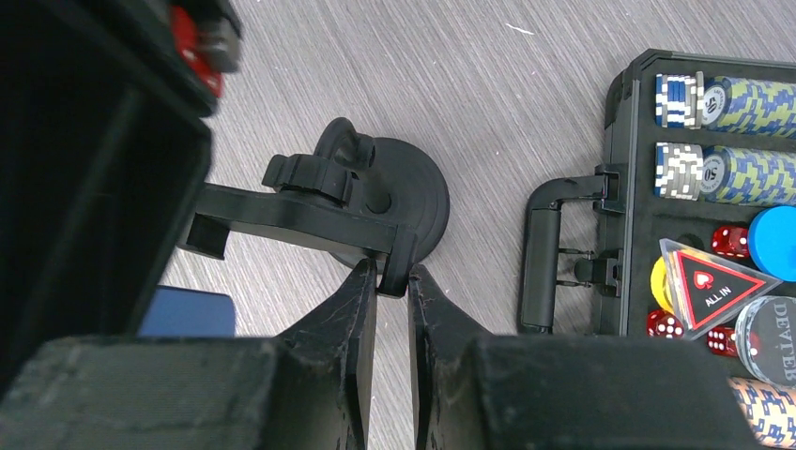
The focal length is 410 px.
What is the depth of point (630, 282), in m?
0.275
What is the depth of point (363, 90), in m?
0.351
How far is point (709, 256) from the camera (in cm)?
27.1
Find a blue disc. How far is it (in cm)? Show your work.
Position in the image: (772, 236)
Opposite edges: (772, 208), (772, 275)
Apparent size = 275 − 208 = 67 px
Actual size ≈ 4.4 cm
Distance = focal length × actual size ÷ apparent size = 410 × 4.4 ÷ 67 = 26.9 cm
